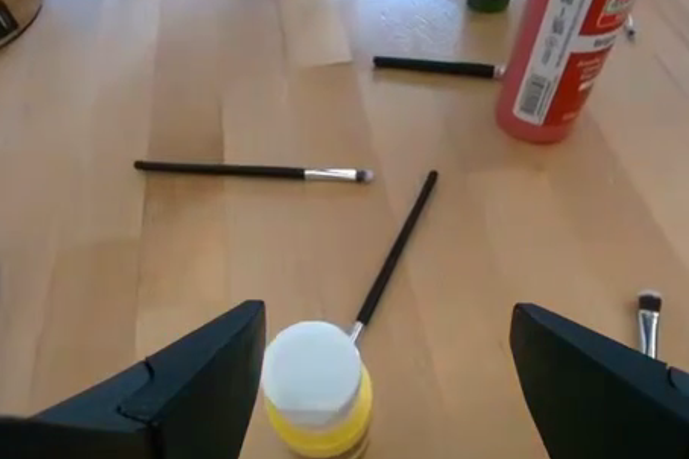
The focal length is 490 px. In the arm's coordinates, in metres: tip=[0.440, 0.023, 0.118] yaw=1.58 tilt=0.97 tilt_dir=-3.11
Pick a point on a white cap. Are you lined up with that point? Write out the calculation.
White cap: at (311, 359)
Spot straight below the gripper: (377, 450)
Error right in the picture ≈ -0.019 m
Error up in the picture ≈ 0.002 m
Picture right, in the arm's axes = (cos(yaw), sin(yaw)) = (cos(1.58), sin(1.58)) = (-0.009, 1.000)
Picture up, in the arm's axes = (-sin(yaw), cos(yaw)) = (-1.000, -0.009)
Move = error right × picture right + error up × picture up = -0.019 × (-0.009, 1.000) + 0.002 × (-1.000, -0.009) = (-0.002, -0.019) m
Goal = tip + move = (0.440, 0.023) + (-0.002, -0.019) = (0.438, 0.004) m
Distance to move = √((-0.002)² + (-0.019)²) = 0.019 m
Lined up (within 0.02 m)? 0.019 < 0.02, so yes
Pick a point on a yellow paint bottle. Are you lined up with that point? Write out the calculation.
Yellow paint bottle: at (317, 394)
Spot straight below the gripper: (377, 450)
Error right in the picture ≈ -0.017 m
Error up in the picture ≈ -0.007 m, after correcting for the viewing angle (in raw pixels, the point is above the landing spot)
Picture right, in the arm's axes = (cos(yaw), sin(yaw)) = (cos(1.58), sin(1.58)) = (-0.009, 1.000)
Picture up, in the arm's axes = (-sin(yaw), cos(yaw)) = (-1.000, -0.009)
Move = error right × picture right + error up × picture up = -0.017 × (-0.009, 1.000) + (-0.007) × (-1.000, -0.009) = (0.007, -0.017) m
Goal = tip + move = (0.440, 0.023) + (0.007, -0.017) = (0.447, 0.006) m
Distance to move = √(0.007² + (-0.017)²) = 0.018 m
Lined up (within 0.02 m)? 0.018 < 0.02, so yes
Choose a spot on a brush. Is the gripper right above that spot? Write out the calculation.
Brush: at (648, 300)
Spot straight below the gripper: (377, 450)
Error right in the picture ≈ 0.134 m
Error up in the picture ≈ 0.066 m
Picture right, in the arm's axes = (cos(yaw), sin(yaw)) = (cos(1.58), sin(1.58)) = (-0.009, 1.000)
Picture up, in the arm's axes = (-sin(yaw), cos(yaw)) = (-1.000, -0.009)
Move = error right × picture right + error up × picture up = 0.134 × (-0.009, 1.000) + 0.066 × (-1.000, -0.009) = (-0.067, 0.133) m
Goal = tip + move = (0.440, 0.023) + (-0.067, 0.133) = (0.373, 0.156) m
Distance to move = √((-0.067)² + 0.133²) = 0.149 m
Lined up (within 0.02 m)? 0.149 ≥ 0.02, so no
